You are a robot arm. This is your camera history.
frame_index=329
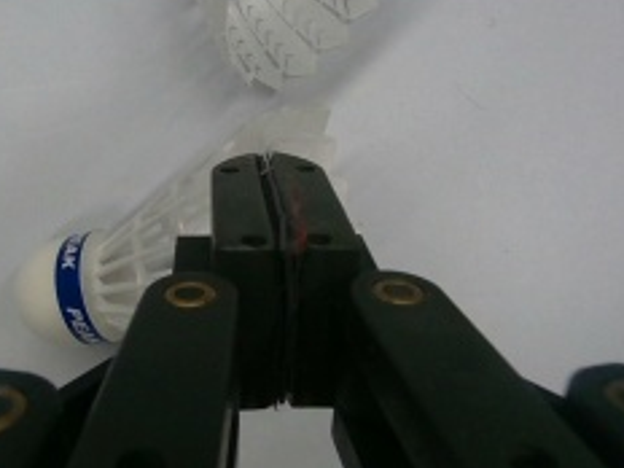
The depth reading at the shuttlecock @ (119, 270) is 11.2 centimeters.
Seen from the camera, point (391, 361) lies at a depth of 6.8 centimeters.
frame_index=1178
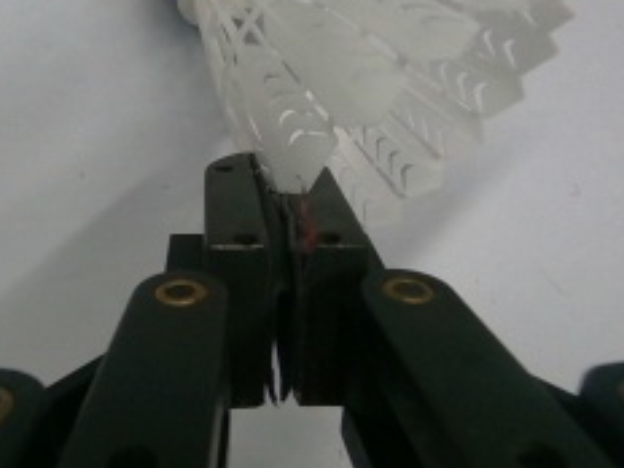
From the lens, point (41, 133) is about 11.7 centimeters away.
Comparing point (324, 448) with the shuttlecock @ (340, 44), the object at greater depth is point (324, 448).
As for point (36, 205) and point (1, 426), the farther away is point (36, 205).
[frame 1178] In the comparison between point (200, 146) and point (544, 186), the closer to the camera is point (200, 146).
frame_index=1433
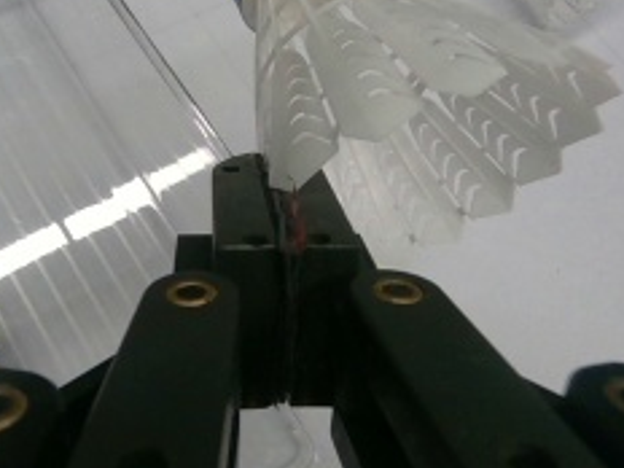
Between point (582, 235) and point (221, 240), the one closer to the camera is point (221, 240).
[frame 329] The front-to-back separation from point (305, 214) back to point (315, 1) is 6.0 centimeters.
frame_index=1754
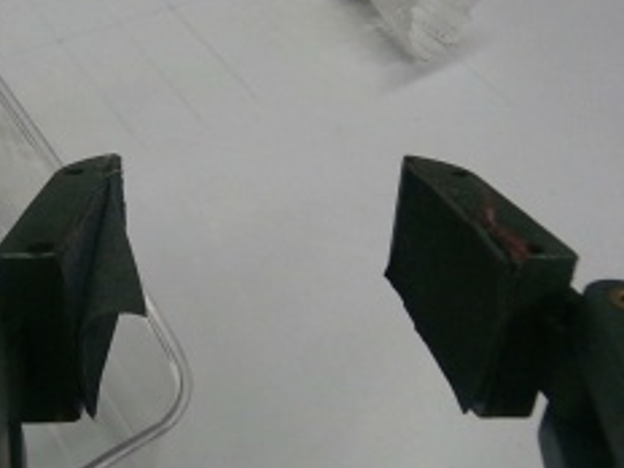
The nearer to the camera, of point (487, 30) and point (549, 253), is point (549, 253).
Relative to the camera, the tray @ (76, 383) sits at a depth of 7.9 centimeters.
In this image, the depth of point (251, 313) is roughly 20.6 centimeters.
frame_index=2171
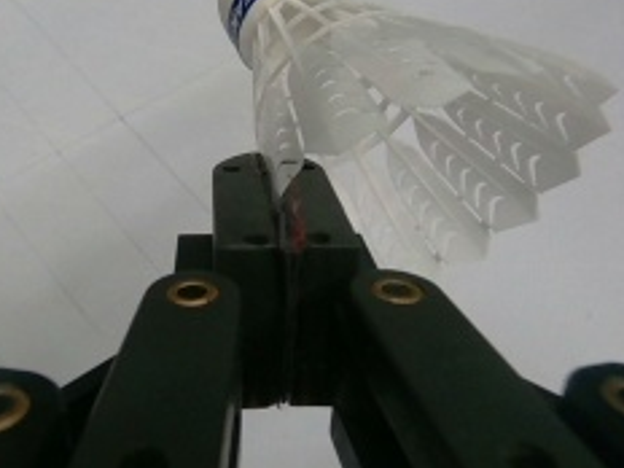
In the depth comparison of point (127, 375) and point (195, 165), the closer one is point (127, 375).
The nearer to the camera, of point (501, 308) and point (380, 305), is point (380, 305).
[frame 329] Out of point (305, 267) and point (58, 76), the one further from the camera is point (58, 76).
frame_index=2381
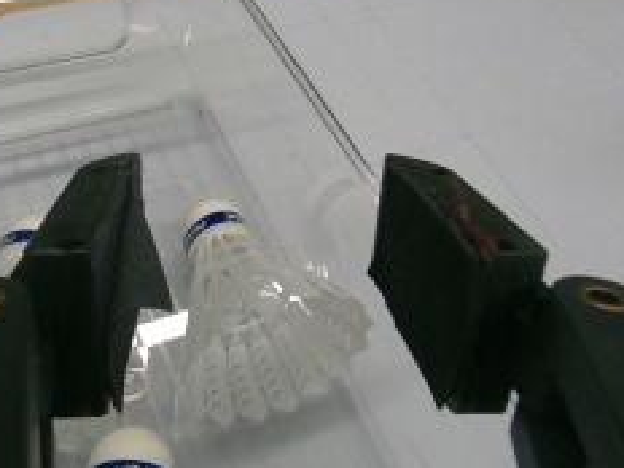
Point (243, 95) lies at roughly 29.2 centimeters from the camera.
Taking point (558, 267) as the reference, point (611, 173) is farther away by 4.2 centimeters.
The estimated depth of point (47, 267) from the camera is 7.4 centimeters.
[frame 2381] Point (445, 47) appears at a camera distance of 34.7 centimeters.
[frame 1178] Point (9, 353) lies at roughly 10.7 centimeters from the camera.
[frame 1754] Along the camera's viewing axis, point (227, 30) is 28.7 centimeters out.
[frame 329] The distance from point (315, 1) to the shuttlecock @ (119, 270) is 9.3 centimeters.
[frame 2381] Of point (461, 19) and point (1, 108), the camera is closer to point (1, 108).
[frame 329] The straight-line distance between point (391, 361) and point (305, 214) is 3.8 centimeters.
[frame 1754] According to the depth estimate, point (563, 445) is 7.7 centimeters from the camera.
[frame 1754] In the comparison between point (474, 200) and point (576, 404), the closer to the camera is point (576, 404).
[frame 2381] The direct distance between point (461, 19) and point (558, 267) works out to 16.9 centimeters.
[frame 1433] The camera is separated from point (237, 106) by 25.0 centimeters.
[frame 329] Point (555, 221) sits 16.0 centimeters from the camera.
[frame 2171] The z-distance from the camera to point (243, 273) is 8.7 centimeters.
